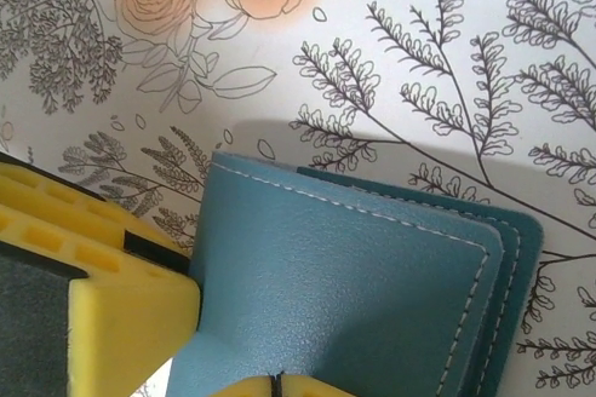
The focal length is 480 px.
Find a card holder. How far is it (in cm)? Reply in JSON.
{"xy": [383, 292], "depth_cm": 9.2}
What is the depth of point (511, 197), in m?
0.100
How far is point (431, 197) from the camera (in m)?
0.107
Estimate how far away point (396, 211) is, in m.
0.091
